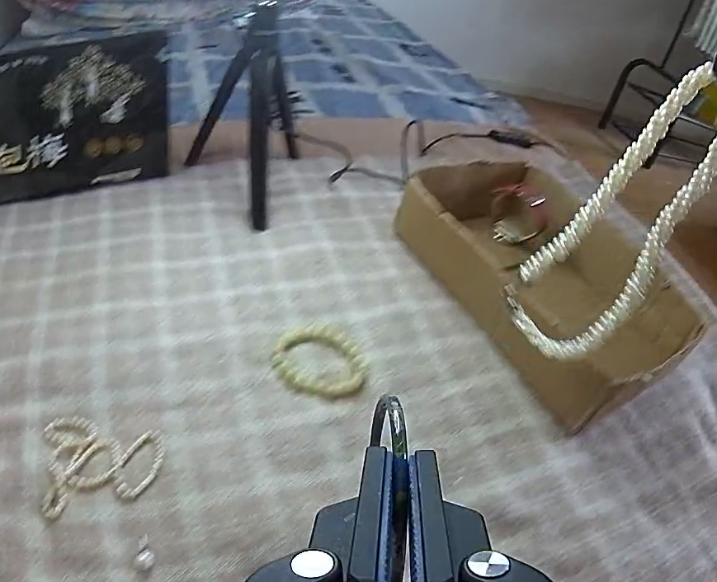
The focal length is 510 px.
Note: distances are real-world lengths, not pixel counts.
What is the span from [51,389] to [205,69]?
0.633m

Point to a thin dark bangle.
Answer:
[394,415]

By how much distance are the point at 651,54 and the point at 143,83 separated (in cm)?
238.0

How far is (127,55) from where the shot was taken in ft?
1.288

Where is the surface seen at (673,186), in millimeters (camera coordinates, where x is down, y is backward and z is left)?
(-429, -1665, -1198)

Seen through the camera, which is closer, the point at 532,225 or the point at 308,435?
the point at 308,435

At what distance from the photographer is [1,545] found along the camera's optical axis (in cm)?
20.4

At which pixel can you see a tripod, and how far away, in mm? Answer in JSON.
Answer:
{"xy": [263, 145], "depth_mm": 432}

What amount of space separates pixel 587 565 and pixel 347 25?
120.7 cm

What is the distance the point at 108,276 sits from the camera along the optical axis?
36.7 centimetres

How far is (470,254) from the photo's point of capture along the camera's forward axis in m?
0.376

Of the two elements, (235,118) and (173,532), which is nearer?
(173,532)

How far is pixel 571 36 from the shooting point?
1802 millimetres

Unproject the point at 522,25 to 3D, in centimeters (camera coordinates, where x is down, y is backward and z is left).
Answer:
(-105.5, -172.6, -61.5)

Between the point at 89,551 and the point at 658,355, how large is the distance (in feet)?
1.521

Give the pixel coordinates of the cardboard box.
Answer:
[610, 368]

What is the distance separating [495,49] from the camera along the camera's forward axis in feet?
5.853

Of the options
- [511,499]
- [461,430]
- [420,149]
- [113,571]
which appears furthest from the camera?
[420,149]

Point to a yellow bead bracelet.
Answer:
[318,363]

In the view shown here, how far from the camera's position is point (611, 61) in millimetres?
1936

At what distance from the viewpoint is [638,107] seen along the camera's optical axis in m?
2.089

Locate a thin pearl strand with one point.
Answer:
[98,467]

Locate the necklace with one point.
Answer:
[650, 259]
